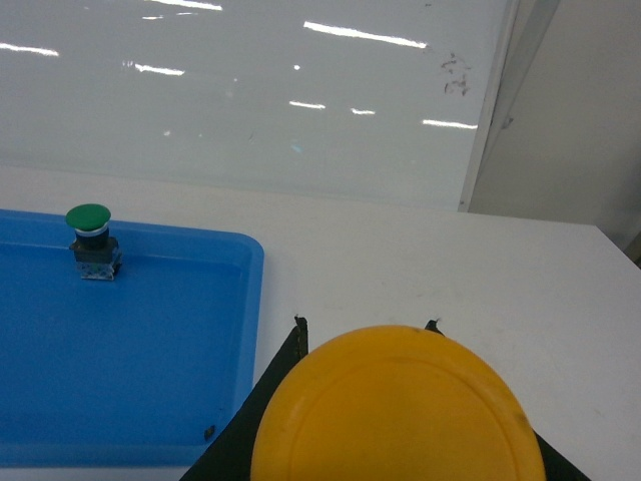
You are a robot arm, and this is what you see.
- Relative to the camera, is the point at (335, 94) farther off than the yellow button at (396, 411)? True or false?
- True
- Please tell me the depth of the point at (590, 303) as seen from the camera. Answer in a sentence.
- The camera is 55.3 centimetres from the point at (590, 303).
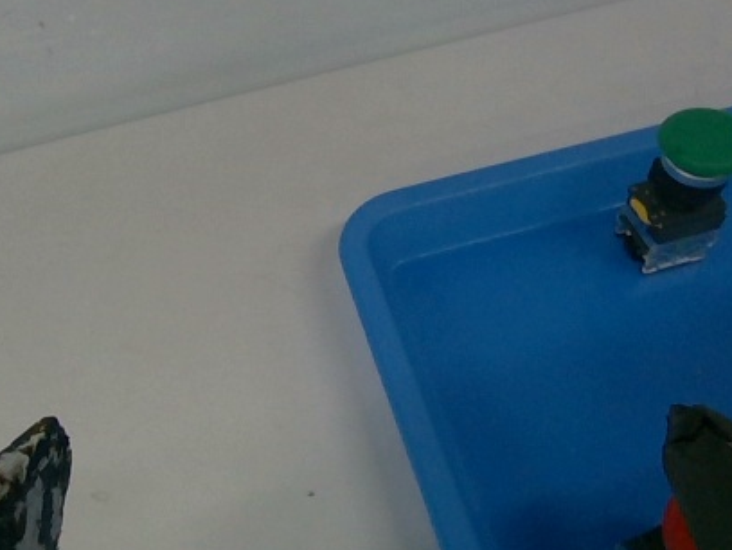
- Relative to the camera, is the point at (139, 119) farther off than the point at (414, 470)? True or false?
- True
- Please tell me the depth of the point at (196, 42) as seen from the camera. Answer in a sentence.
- The camera is 45.9 centimetres from the point at (196, 42).
